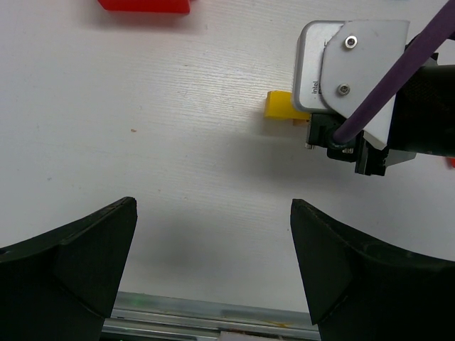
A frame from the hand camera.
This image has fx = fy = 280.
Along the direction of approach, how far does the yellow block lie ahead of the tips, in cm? about 16.1 centimeters
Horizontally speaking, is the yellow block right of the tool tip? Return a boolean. true
